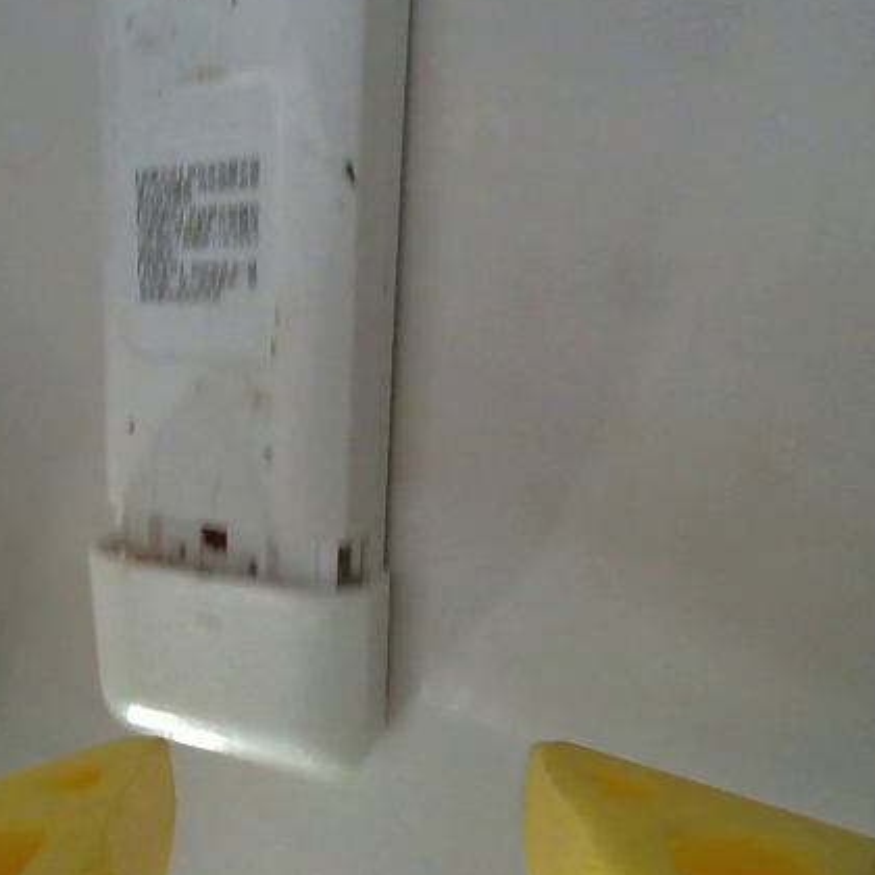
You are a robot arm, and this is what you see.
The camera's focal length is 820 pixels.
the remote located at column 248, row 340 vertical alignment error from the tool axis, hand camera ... 4 cm up
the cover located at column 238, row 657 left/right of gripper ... Left
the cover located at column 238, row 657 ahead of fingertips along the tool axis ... 4 cm
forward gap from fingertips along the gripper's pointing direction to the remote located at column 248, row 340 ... 5 cm
